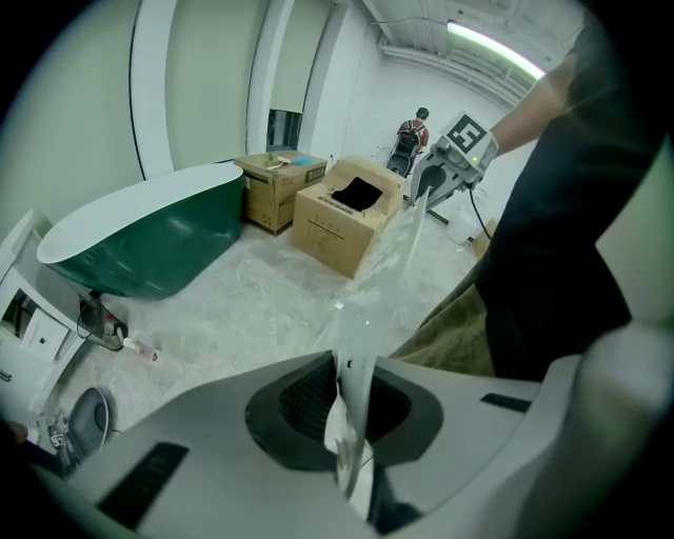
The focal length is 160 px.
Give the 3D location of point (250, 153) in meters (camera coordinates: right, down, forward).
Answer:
(-1.114, -1.437, 1.577)

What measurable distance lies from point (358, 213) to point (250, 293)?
39.27 inches

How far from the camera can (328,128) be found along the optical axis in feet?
7.608

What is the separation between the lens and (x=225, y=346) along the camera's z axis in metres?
0.786

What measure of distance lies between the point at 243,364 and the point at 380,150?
411.3 cm

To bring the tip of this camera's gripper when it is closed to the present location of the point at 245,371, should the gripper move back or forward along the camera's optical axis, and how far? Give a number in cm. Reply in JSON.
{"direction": "forward", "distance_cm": 63.0}

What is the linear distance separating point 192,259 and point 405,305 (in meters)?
1.806

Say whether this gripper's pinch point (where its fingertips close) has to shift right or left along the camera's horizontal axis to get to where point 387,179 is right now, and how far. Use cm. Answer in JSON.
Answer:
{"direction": "right", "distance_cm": 42.0}

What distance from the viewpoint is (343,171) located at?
1386 millimetres

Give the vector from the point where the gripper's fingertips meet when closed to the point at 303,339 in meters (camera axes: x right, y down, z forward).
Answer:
(-0.241, 0.407, 0.861)

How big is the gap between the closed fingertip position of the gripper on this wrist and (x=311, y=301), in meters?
1.104

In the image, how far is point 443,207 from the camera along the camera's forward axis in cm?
331.3

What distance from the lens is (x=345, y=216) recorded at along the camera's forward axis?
43.16 inches

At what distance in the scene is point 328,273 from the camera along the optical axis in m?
1.405

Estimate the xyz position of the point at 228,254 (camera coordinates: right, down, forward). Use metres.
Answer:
(-0.972, -0.125, 1.223)

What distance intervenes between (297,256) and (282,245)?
191 millimetres

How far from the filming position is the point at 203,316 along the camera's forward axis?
0.848m

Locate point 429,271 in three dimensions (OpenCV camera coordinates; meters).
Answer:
(1.166, 0.033, 1.931)

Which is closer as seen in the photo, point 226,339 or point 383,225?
point 226,339

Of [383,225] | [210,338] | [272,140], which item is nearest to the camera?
[210,338]

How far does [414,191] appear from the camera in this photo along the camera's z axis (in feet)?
0.970

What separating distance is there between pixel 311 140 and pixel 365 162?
1429 mm

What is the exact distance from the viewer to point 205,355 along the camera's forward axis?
2.332 feet

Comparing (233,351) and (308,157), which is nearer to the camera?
(233,351)

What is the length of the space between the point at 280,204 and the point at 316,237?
1.510ft

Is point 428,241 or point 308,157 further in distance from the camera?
point 428,241

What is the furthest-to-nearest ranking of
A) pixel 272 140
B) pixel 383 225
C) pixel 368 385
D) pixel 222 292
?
pixel 272 140 → pixel 383 225 → pixel 222 292 → pixel 368 385
